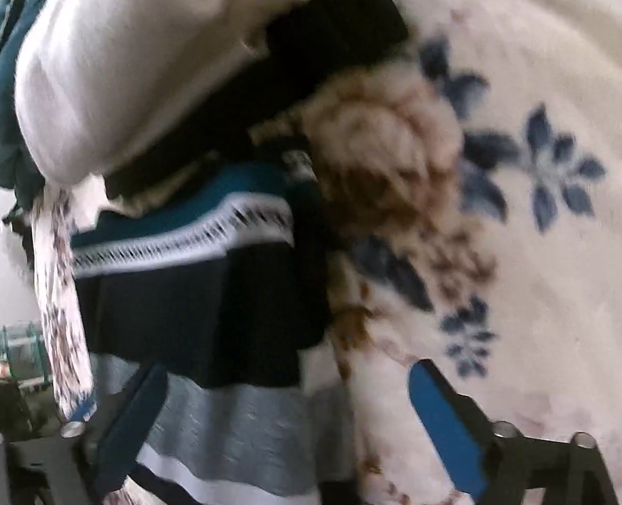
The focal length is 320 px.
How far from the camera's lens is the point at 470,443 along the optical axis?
64 millimetres

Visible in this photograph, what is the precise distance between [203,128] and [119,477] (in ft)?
0.764

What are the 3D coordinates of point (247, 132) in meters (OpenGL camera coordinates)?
(-0.046, 0.091, -0.222)

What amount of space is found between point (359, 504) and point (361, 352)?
0.384ft

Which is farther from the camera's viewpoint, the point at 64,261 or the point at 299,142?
the point at 64,261

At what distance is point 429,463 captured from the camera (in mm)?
148

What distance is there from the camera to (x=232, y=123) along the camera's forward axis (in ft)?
0.723

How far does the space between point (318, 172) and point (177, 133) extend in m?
0.127

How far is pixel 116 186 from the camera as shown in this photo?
28.1 cm

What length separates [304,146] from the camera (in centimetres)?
19.9

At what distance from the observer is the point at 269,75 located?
0.195 meters

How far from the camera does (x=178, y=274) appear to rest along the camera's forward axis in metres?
0.175

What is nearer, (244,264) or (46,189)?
(244,264)

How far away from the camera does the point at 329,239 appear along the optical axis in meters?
0.189

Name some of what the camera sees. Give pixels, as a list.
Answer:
- floral blanket (525,100)

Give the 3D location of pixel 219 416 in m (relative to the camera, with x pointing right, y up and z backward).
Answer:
(-0.050, -0.091, -0.155)

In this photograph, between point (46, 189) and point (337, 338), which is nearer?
point (337, 338)

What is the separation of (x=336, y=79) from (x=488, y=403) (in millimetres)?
209
